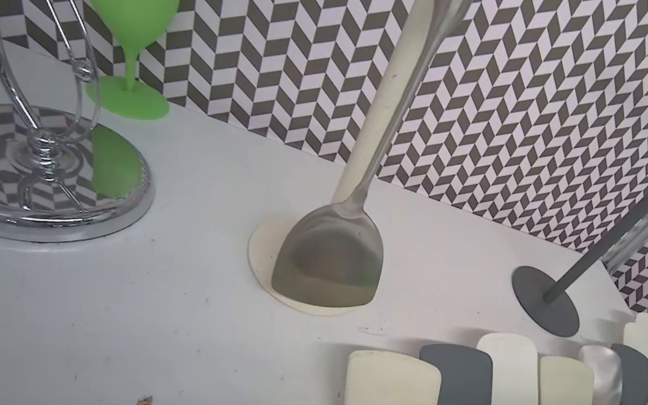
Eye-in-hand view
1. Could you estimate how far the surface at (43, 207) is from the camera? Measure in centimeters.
40.2 cm
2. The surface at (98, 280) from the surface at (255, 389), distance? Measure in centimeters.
16.1 cm
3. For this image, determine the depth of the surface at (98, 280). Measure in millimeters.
376 mm
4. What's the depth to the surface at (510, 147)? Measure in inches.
24.4 in
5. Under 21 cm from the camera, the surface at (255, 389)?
no
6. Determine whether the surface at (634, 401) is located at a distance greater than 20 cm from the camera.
yes
